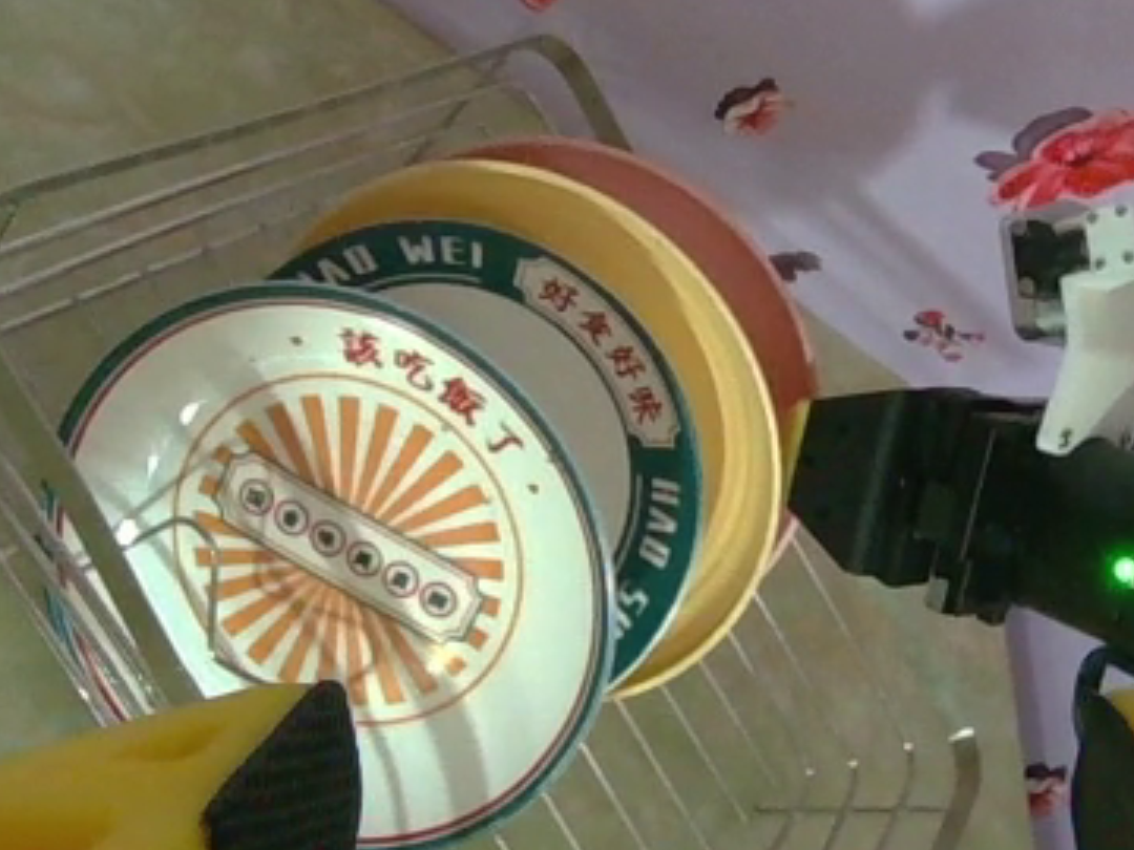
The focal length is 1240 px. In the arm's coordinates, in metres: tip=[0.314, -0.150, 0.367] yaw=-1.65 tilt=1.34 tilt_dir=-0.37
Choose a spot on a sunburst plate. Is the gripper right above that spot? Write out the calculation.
Sunburst plate: at (326, 555)
Spot straight below the gripper: left of the image
Offset right in the image ≈ 0.113 m
Offset up in the image ≈ 0.136 m
Image right, in the arm's axes = (cos(yaw), sin(yaw)) = (cos(-1.65), sin(-1.65)) = (-0.079, -0.997)
Image up, in the arm's axes = (-sin(yaw), cos(yaw)) = (0.997, -0.079)
Move = offset right · image right + offset up · image up = 0.113 · (-0.079, -0.997) + 0.136 · (0.997, -0.079) = (0.127, -0.123) m
Target = tip + move = (0.314, -0.150) + (0.127, -0.123) = (0.441, -0.273) m
Distance to move = √(0.127² + (-0.123)²) = 0.177 m
Lined up (within 0.02 m)? 0.177 ≥ 0.02, so no
